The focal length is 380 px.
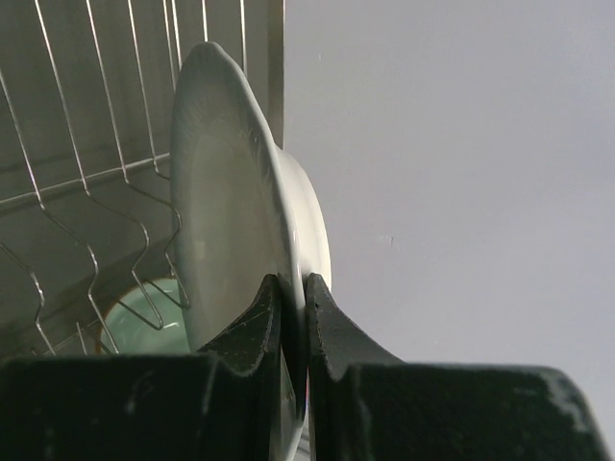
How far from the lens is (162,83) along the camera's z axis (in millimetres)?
311

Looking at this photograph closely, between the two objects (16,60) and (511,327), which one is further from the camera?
(511,327)

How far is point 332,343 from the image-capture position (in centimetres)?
8.4

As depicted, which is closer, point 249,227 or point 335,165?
point 249,227

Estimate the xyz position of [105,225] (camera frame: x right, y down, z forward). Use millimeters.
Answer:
(-158, -7, 293)

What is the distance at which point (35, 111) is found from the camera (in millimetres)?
230

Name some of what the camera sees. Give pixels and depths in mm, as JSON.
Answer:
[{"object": "dish rack", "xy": [86, 144], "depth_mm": 264}, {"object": "white plate", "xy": [231, 212], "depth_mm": 203}]

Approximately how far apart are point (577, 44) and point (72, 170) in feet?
1.405

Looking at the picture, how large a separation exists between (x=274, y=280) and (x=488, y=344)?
436 millimetres

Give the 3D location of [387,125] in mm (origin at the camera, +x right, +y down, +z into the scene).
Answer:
(92, -124, 431)

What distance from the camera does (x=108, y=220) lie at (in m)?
0.294

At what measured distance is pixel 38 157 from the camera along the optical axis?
238 millimetres

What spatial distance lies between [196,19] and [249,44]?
8.3 cm

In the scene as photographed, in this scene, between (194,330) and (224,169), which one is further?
(194,330)

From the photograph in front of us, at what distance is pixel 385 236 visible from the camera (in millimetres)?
484

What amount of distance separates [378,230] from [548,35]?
26.4 cm

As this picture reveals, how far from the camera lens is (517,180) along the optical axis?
1.288 ft

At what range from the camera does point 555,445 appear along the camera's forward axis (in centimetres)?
2.9
